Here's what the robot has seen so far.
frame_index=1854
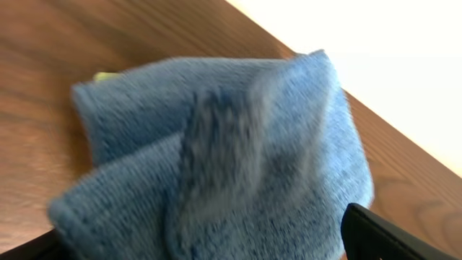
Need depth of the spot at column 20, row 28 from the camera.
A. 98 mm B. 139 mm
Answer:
B
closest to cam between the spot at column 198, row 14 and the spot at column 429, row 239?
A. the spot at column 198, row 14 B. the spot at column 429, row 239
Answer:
A
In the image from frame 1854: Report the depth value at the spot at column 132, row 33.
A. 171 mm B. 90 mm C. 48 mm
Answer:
A
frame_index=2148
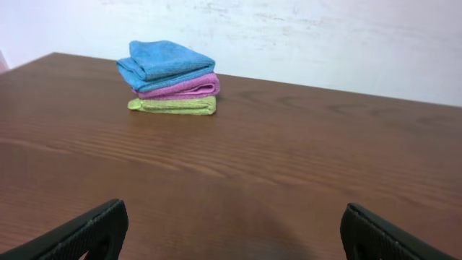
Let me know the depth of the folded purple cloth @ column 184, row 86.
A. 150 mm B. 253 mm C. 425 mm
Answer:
C
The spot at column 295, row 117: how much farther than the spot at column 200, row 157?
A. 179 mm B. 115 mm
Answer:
B
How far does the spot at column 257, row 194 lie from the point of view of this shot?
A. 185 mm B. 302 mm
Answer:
B
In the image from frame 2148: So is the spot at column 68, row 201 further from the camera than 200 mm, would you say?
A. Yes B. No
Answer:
A
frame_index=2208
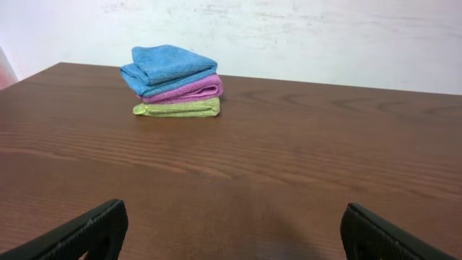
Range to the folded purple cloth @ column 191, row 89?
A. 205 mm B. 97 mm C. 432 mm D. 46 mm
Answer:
C
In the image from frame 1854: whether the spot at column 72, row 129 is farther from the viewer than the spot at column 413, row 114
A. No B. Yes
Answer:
A
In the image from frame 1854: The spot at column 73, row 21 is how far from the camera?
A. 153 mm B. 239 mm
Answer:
A
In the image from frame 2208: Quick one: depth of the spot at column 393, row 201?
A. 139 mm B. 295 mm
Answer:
B
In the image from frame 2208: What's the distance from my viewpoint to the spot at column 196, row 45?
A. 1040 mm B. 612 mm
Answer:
B
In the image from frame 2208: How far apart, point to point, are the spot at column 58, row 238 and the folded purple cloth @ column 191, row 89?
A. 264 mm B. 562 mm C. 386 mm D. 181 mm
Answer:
C
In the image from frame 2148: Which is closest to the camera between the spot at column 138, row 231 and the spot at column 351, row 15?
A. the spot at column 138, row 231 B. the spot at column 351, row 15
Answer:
A
